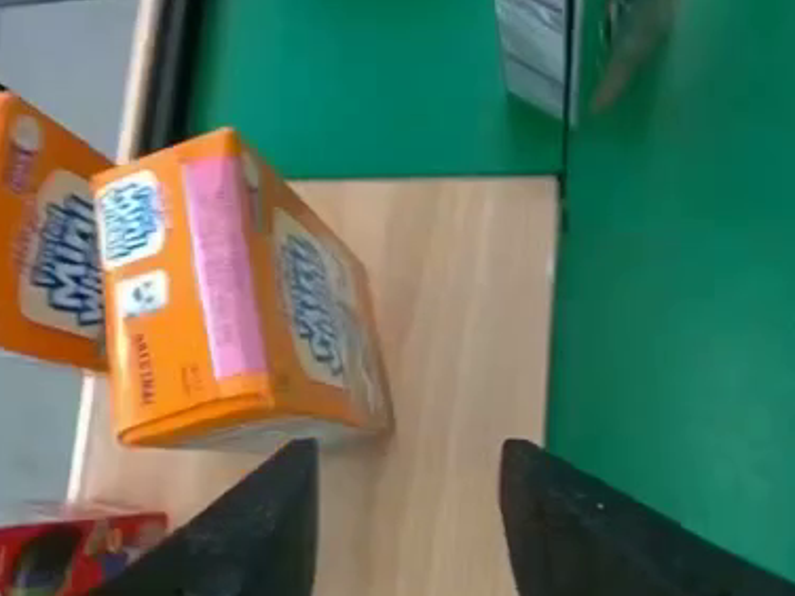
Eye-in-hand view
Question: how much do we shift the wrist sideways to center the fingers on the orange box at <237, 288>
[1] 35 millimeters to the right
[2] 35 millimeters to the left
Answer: [2]

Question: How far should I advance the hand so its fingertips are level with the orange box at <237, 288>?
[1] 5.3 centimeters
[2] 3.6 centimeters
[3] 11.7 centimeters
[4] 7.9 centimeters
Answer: [1]

